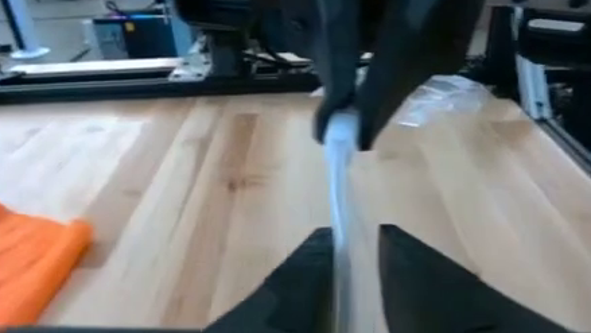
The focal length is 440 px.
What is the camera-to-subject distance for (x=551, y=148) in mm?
430

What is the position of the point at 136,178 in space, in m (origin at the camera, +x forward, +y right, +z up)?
(0.429, -0.154, -0.012)

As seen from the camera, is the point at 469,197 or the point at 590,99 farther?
the point at 590,99

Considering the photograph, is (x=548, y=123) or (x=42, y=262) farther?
(x=548, y=123)

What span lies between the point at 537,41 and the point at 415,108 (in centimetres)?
35.9

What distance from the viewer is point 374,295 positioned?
0.942 ft

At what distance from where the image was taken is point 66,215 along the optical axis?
38.5 centimetres

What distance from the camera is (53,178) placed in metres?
0.44

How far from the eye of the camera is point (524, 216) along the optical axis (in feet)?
1.13

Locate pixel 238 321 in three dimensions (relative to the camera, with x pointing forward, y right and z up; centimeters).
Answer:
(6.1, -0.8, -2.2)

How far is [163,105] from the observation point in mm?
585

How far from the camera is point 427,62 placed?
15.0 centimetres

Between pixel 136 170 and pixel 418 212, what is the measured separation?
27.7 cm

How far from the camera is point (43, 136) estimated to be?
0.52 m

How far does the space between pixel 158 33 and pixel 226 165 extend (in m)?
2.04

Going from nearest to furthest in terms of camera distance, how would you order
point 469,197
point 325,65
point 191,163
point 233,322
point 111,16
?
point 233,322, point 325,65, point 469,197, point 191,163, point 111,16

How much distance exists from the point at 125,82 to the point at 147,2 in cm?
188.8
